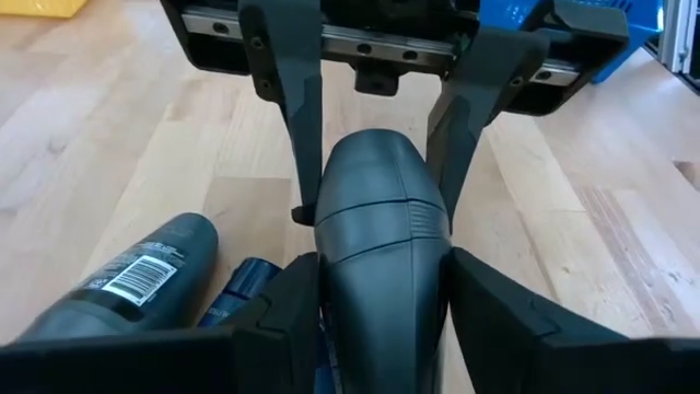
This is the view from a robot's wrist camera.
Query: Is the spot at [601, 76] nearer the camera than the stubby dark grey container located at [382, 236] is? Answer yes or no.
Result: No.
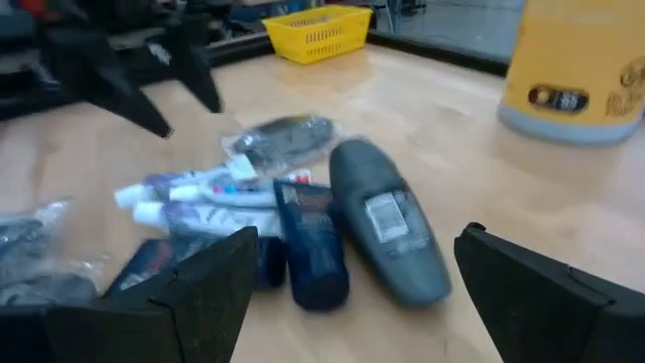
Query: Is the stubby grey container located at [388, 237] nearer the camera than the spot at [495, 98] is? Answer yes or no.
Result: Yes.
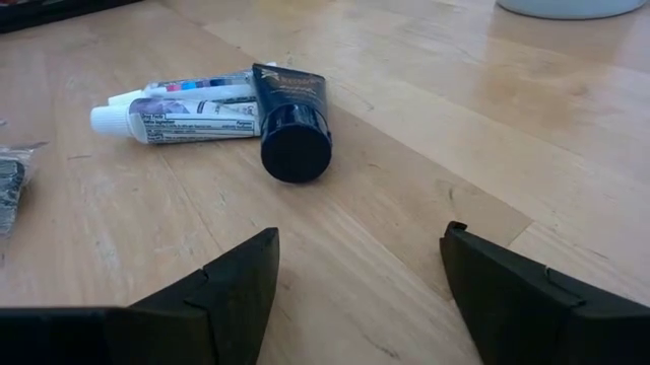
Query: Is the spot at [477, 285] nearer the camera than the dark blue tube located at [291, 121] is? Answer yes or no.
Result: Yes.
